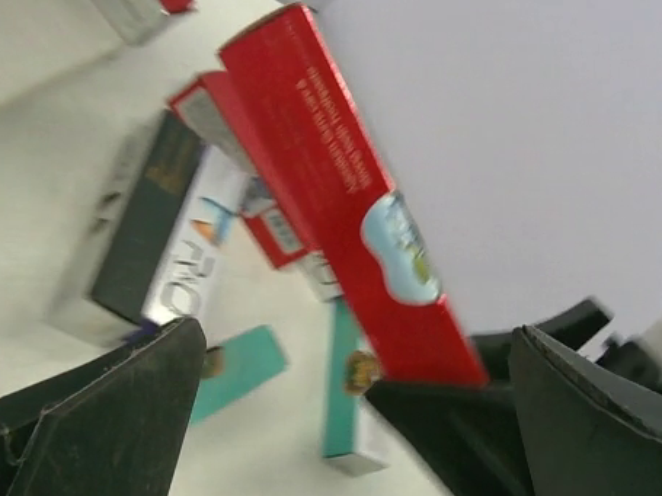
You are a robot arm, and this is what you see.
**Question:** Tell me how wide the red carton seen at (313, 154) is. Reply in plain English.
**Answer:** That'd be about 4.2cm.

**Question:** Length of the red carton seen at (313, 154) (longest side)? Reply in plain English.
**Answer:** Looks like 16.3cm.

**Question:** I'm trying to tell which is farther from the camera, the teal carton seen at (355, 445) or the red carton seen at (313, 154). Reply in plain English.
**Answer:** The farther one is the teal carton.

